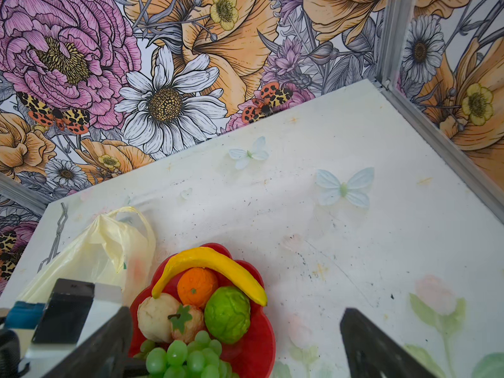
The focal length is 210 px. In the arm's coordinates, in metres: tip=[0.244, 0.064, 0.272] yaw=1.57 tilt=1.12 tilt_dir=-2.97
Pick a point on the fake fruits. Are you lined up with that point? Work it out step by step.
Fake fruits: pixel (197, 292)
Where the gripper would land if lowered straight down: (300, 348)
Offset right in the image ≈ -0.143 m
Offset up in the image ≈ 0.072 m
Image right, in the arm's axes = (cos(yaw), sin(yaw)) = (cos(1.57), sin(1.57)) = (0.001, 1.000)
Image up, in the arm's axes = (-sin(yaw), cos(yaw)) = (-1.000, 0.001)
Move = offset right × image right + offset up × image up = -0.143 × (0.001, 1.000) + 0.072 × (-1.000, 0.001) = (-0.072, -0.143) m
Goal = tip + move = (0.244, 0.064) + (-0.072, -0.143) = (0.172, -0.079) m
Length of the move = √((-0.072)² + (-0.143)²) = 0.160 m
Lined up (within 0.02 m)? 0.160 ≥ 0.02, so no
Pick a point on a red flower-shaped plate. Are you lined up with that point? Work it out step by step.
Red flower-shaped plate: pixel (263, 346)
Where the gripper would land if lowered straight down: (300, 348)
Offset right in the image ≈ -0.044 m
Offset up in the image ≈ 0.002 m
Image right, in the arm's axes = (cos(yaw), sin(yaw)) = (cos(1.57), sin(1.57)) = (0.001, 1.000)
Image up, in the arm's axes = (-sin(yaw), cos(yaw)) = (-1.000, 0.001)
Move = offset right × image right + offset up × image up = -0.044 × (0.001, 1.000) + 0.002 × (-1.000, 0.001) = (-0.002, -0.044) m
Goal = tip + move = (0.244, 0.064) + (-0.002, -0.044) = (0.242, 0.020) m
Length of the move = √((-0.002)² + (-0.044)²) = 0.044 m
Lined up (within 0.02 m)? 0.044 ≥ 0.02, so no
